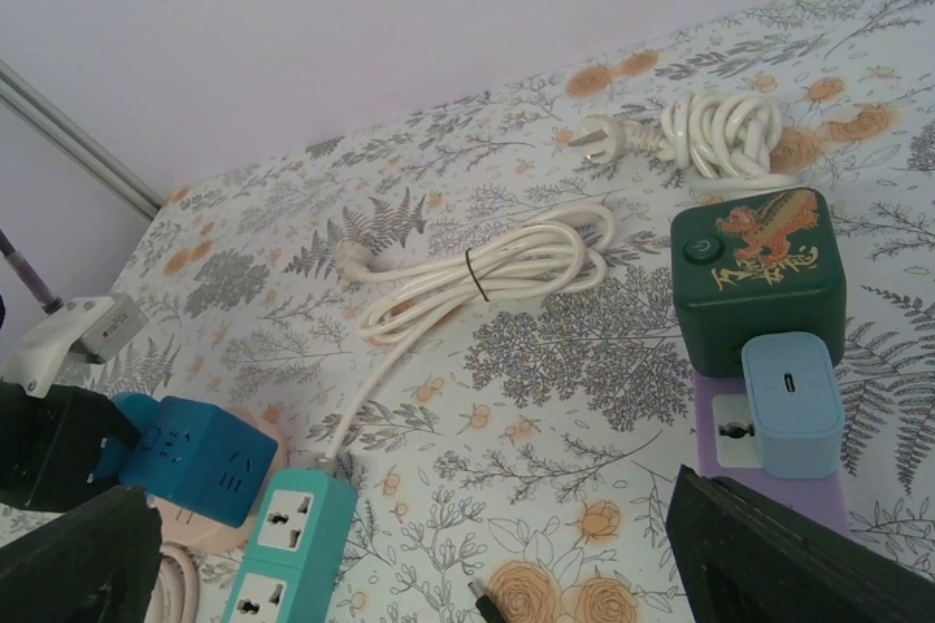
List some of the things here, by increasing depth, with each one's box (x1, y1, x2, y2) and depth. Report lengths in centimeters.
- purple power strip: [693, 373, 849, 536]; 21.1 cm
- dark green box: [671, 188, 845, 378]; 21.2 cm
- teal power strip: [222, 469, 357, 623]; 31.5 cm
- white coiled power cord: [570, 91, 797, 193]; 32.1 cm
- white coiled power cord: [325, 202, 616, 463]; 34.5 cm
- pink power strip: [149, 410, 288, 554]; 36.6 cm

